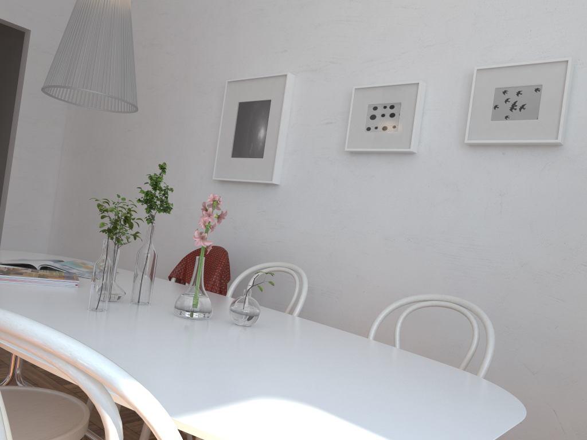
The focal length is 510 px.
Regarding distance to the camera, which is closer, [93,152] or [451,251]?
[451,251]

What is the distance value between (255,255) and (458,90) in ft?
3.86

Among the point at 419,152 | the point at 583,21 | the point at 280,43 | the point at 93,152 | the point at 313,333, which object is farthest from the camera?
the point at 93,152

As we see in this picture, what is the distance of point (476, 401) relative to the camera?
966 mm

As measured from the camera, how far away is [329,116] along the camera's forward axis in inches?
89.0

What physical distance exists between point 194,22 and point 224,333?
227 centimetres

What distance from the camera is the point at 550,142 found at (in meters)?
1.63

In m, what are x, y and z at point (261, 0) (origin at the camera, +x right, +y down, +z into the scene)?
(-0.16, -1.17, 2.61)

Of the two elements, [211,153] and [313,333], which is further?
[211,153]

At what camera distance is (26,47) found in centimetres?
362

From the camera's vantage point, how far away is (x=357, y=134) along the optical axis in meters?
2.10

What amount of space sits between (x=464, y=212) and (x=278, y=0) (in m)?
1.46

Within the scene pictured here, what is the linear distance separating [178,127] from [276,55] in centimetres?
78

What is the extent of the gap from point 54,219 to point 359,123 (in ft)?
8.90

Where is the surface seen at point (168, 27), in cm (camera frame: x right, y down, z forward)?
(-76, -123, 311)

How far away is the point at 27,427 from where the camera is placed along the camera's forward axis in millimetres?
1175

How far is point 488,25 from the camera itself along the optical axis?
1.84 meters

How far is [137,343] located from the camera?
1.04 metres

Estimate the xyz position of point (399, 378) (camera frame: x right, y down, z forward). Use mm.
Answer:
(219, 311, 1051)

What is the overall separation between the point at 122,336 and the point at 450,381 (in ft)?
2.33

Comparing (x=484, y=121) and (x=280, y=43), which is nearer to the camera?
(x=484, y=121)

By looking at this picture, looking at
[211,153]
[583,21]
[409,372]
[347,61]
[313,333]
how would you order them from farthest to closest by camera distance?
[211,153] → [347,61] → [583,21] → [313,333] → [409,372]

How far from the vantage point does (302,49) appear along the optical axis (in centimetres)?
240
